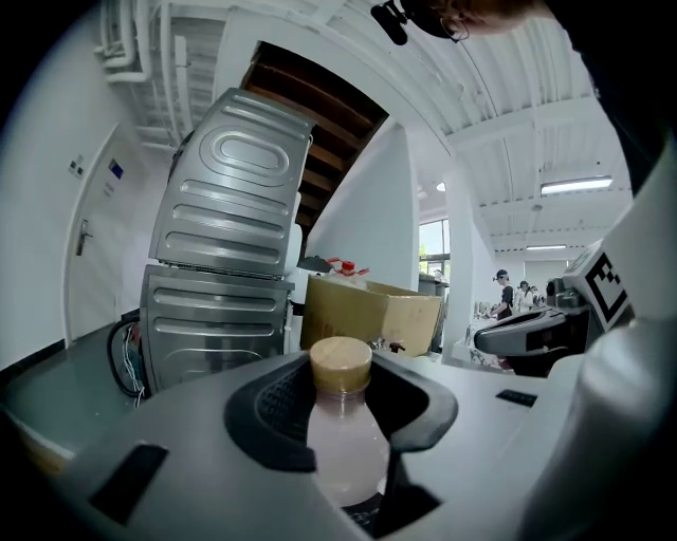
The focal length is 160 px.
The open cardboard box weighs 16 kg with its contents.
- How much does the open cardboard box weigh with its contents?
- 16 kg
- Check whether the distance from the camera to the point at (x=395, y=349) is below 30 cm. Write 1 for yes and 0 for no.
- 0
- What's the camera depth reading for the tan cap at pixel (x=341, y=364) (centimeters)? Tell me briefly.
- 7.3 cm, roughly.
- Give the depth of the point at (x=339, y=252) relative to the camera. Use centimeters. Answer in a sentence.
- The point at (x=339, y=252) sits about 175.4 cm away.
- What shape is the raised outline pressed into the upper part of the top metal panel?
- It is a rounded oval.
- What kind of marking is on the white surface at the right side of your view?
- It has a black and white square marker pattern, like a printed fiducial tag.
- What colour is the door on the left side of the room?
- The door is white.
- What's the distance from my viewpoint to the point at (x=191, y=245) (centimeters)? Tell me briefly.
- Looks like 39.0 cm.
